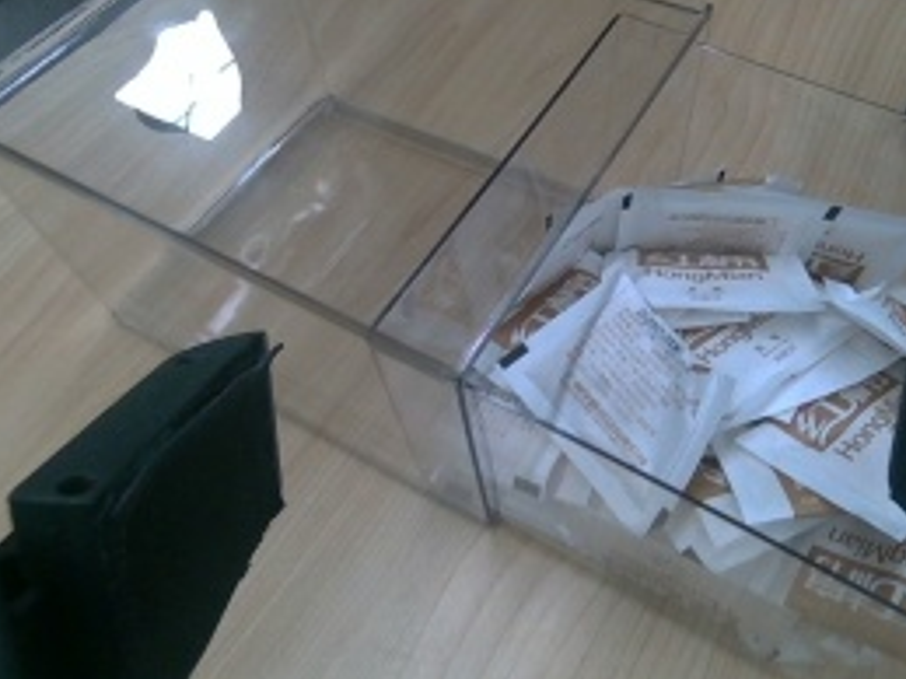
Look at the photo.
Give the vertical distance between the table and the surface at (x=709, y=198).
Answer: 7.2 cm
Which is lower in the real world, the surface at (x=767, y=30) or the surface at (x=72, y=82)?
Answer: The surface at (x=767, y=30)
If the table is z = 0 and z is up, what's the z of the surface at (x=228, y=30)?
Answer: 6.6 cm
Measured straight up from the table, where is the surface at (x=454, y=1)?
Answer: 8.2 cm
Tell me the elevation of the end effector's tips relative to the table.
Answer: 16.1 cm
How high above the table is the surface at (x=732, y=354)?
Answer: 6.1 cm
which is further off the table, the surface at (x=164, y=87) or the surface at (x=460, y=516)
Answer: The surface at (x=164, y=87)
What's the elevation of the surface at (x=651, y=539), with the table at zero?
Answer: 5.8 cm
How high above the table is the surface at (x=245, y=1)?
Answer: 7.2 cm
